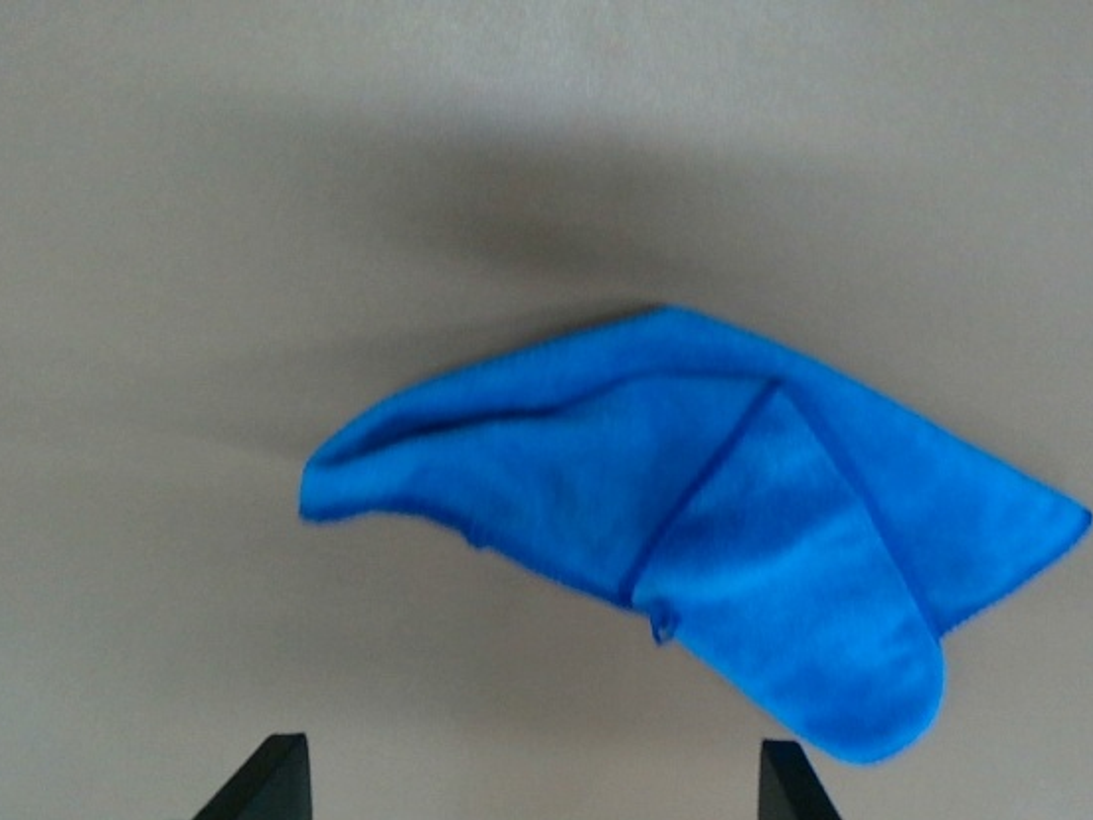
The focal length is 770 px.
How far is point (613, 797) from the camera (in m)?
0.362
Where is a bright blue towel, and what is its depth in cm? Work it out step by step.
Location: (669, 463)
Endpoints: (644, 613), (766, 341)
Size in pixels = √((766 - 644)² + (613 - 341)²) = 298 px
True size ≈ 10.9 cm
Distance from the camera = focal length × true size / size in pixels = 770 × 10.9 / 298 = 28.2 cm
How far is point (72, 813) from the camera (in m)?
0.360
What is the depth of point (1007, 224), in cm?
24.8
